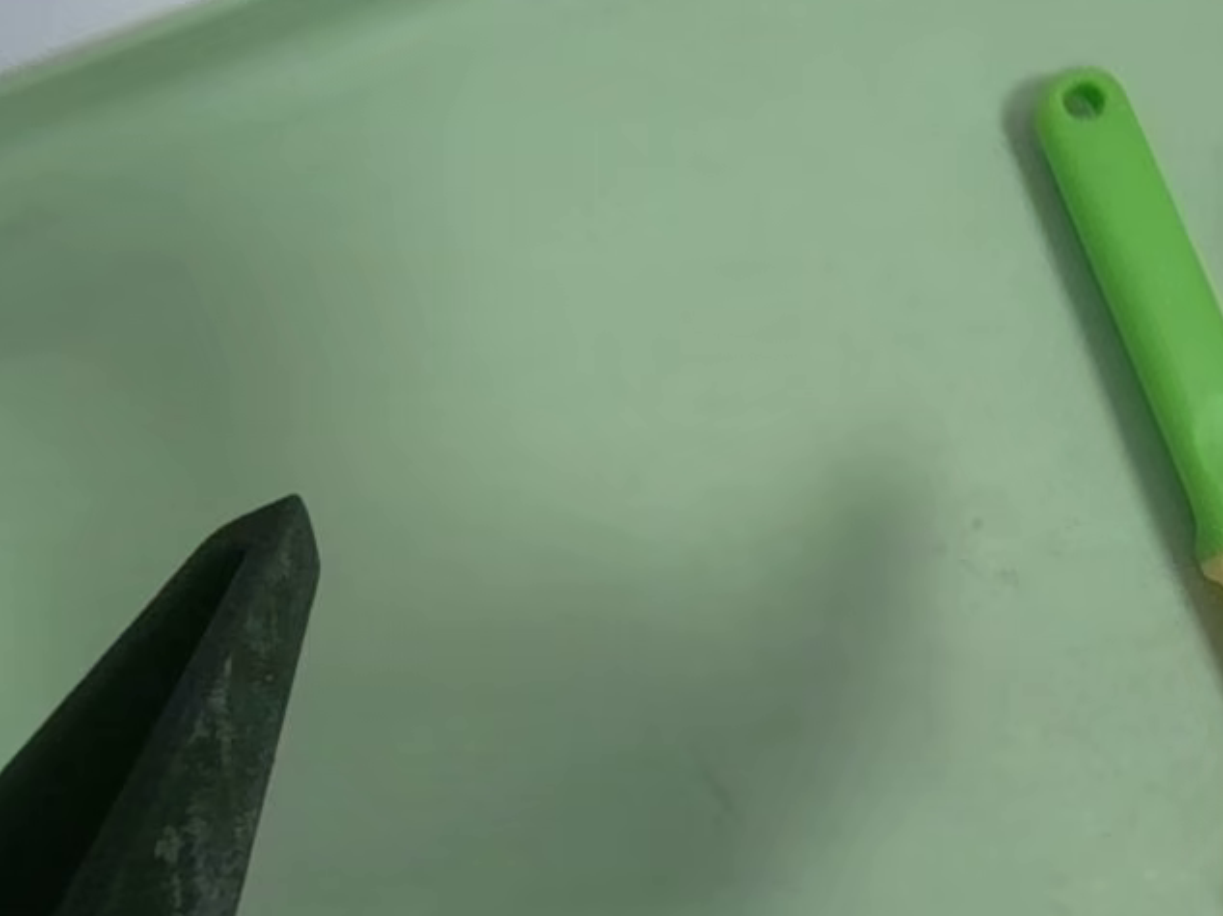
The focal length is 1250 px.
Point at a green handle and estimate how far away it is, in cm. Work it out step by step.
Position in the image: (1214, 427)
Opposite edges: (1117, 325), (1209, 290)
Size in pixels = sqrt((1209 - 1117)^2 + (325 - 290)^2) = 98 px
Actual size ≈ 1.4 cm
Depth = focal length * actual size / size in pixels = 1250 * 1.4 / 98 = 17.9 cm
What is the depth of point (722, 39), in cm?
20.3
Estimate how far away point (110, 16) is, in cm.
21.2
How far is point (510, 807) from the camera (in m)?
0.20
